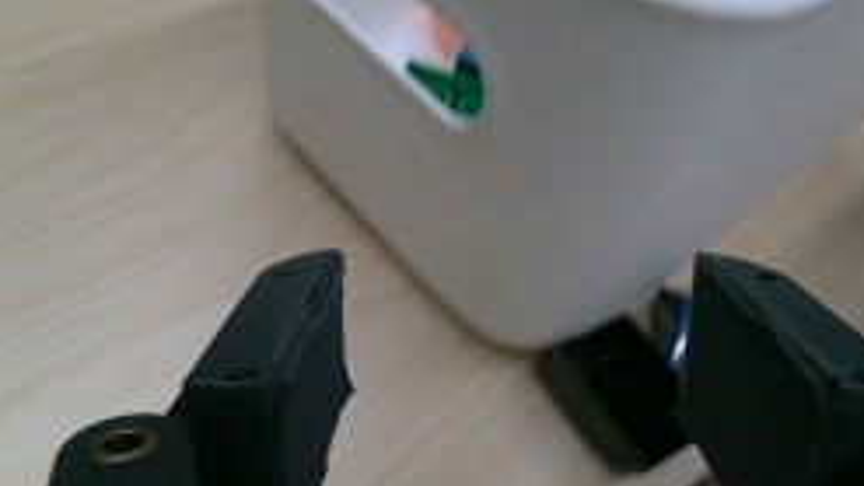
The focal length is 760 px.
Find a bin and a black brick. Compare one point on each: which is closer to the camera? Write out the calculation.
Bin: at (624, 82), depth ≈ 15.9 cm
Black brick: at (610, 389), depth ≈ 24.0 cm
Depths: 15.9 < 24.0
Closer: bin
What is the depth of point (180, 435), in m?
0.070
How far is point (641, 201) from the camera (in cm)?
19.6
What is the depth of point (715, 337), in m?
0.097
